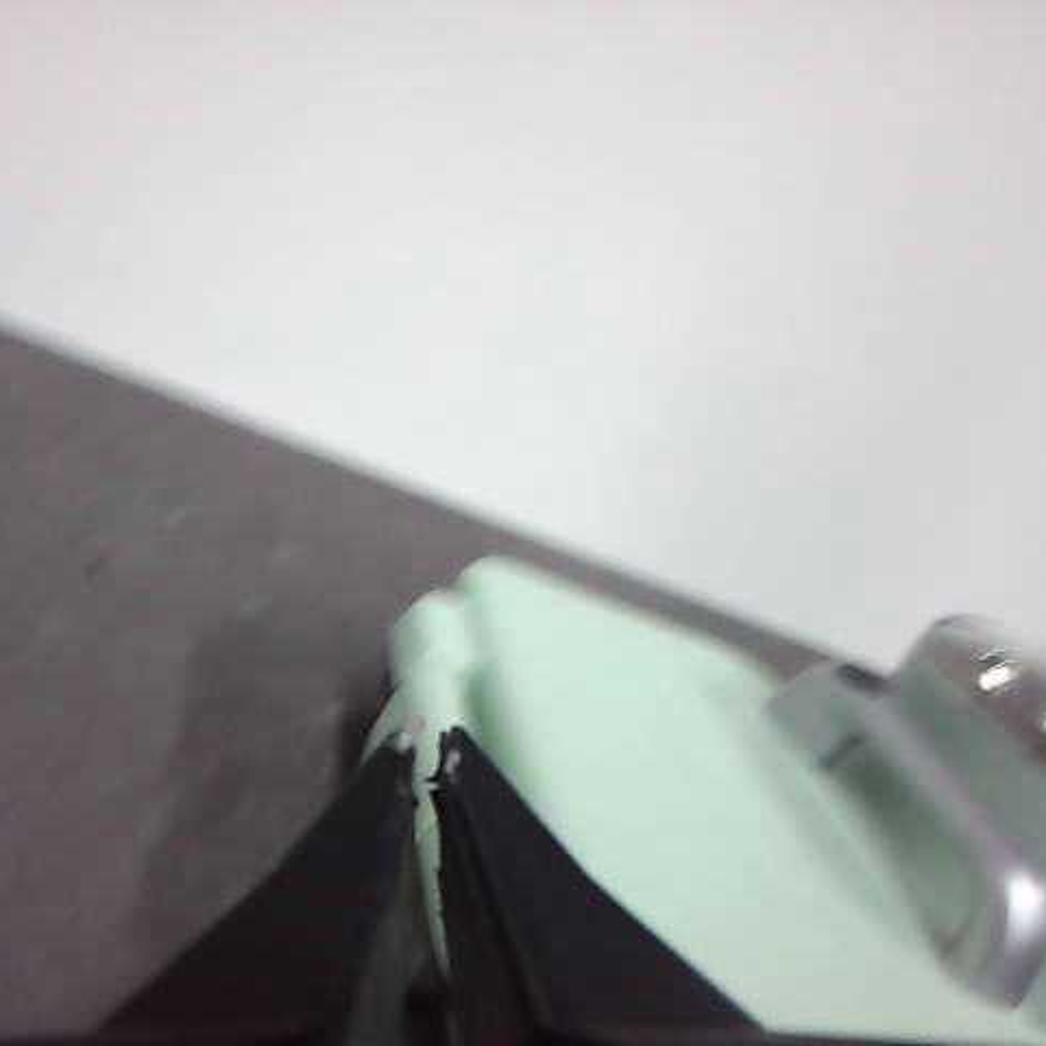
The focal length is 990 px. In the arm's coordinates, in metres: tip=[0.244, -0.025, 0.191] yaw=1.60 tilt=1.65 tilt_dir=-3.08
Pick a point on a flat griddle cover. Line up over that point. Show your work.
Flat griddle cover: at (674, 763)
Going straight down, the gripper lands: below the image
Error right in the image ≈ 0.120 m
Error up in the image ≈ 0.196 m
Image right, in the arm's axes = (cos(yaw), sin(yaw)) = (cos(1.60), sin(1.60)) = (-0.029, 1.000)
Image up, in the arm's axes = (-sin(yaw), cos(yaw)) = (-1.000, -0.029)
Move = error right × image right + error up × image up = 0.120 × (-0.029, 1.000) + 0.196 × (-1.000, -0.029) = (-0.199, 0.114) m
Goal = tip + move = (0.244, -0.025) + (-0.199, 0.114) = (0.045, 0.089) m
Length of the move = √((-0.199)² + 0.114²) = 0.229 m
Lined up already (within 0.02 m)? 0.229 ≥ 0.02, so no
